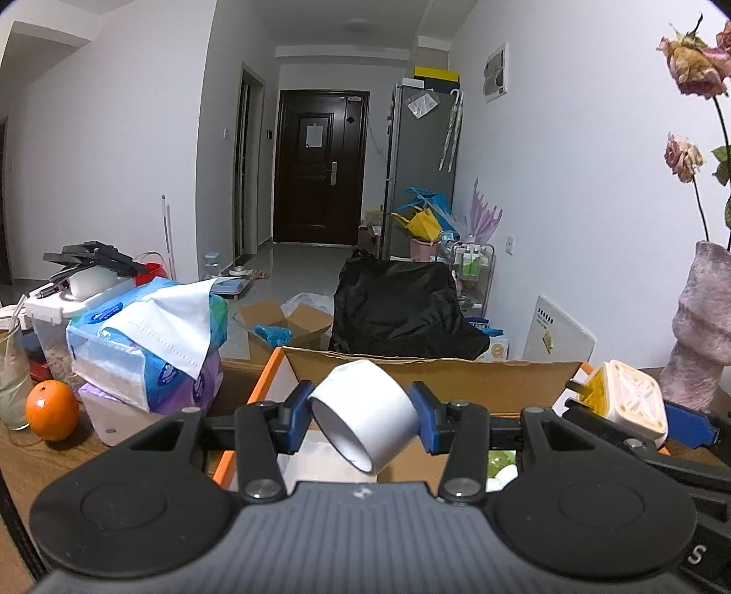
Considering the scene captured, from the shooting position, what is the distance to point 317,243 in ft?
14.79

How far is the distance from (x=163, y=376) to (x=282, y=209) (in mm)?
4430

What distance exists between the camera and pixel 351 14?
8.266 feet

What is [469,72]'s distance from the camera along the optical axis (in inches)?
82.71

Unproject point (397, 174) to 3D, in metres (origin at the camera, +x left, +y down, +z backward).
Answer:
(-0.269, -1.042, -2.596)

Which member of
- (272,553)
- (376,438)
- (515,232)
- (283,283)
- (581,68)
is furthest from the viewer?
(283,283)

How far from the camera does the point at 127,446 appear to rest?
6.4 cm

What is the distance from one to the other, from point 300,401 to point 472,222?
225.1 centimetres

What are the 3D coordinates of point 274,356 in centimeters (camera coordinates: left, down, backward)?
(7.8, 4.5, -29.0)

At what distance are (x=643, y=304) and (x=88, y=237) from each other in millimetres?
3480

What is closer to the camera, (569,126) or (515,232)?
(569,126)

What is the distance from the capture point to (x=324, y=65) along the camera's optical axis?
3599 millimetres

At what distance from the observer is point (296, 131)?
3.97 metres

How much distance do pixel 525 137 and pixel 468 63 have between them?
1293 mm

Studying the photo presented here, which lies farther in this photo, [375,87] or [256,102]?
[375,87]

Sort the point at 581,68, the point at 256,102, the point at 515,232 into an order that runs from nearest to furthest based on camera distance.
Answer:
1. the point at 581,68
2. the point at 515,232
3. the point at 256,102

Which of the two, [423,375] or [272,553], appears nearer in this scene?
[272,553]

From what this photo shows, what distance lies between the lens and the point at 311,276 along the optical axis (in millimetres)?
3190

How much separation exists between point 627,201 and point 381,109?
12.650 ft

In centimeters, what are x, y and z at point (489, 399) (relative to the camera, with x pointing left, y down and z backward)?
(-13.0, 9.8, -33.0)

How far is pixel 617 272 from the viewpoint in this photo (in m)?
0.81

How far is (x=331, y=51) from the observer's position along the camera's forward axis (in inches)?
132.81

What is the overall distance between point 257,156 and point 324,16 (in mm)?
1759
